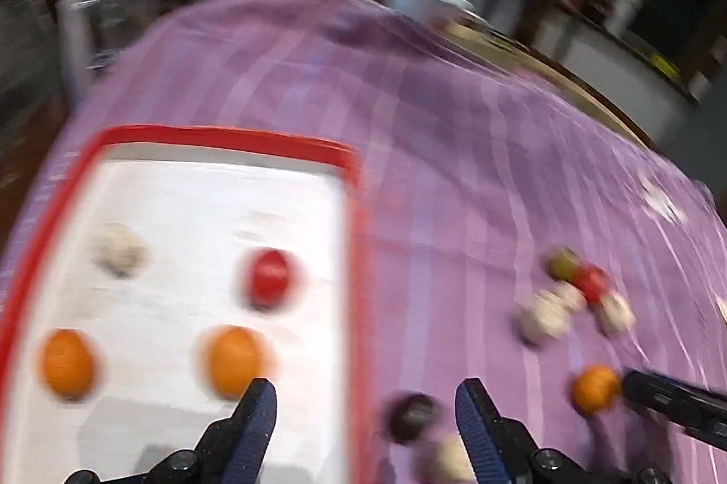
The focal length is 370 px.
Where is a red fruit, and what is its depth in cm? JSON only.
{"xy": [268, 277], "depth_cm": 18.8}
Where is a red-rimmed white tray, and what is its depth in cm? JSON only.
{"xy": [204, 198], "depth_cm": 23.4}
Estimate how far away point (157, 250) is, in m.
0.206
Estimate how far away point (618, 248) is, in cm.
32.4
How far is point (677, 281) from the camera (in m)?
0.327
